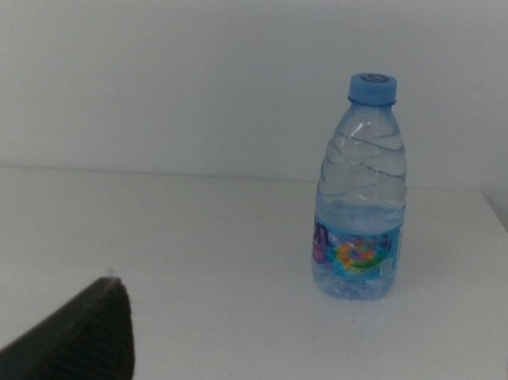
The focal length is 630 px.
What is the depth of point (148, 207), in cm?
59.6
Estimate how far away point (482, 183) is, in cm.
67.0
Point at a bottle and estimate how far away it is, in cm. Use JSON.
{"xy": [360, 198], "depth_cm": 43.7}
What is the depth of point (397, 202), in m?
0.449
